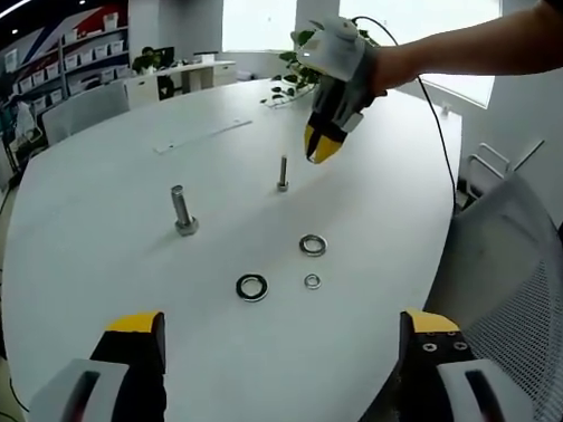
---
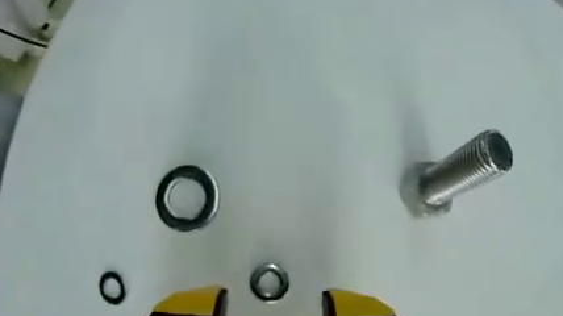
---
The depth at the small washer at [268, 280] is 13 cm.
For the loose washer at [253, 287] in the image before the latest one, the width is 3 cm.
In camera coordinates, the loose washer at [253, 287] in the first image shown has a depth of 24 cm.
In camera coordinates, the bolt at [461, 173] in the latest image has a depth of 9 cm.
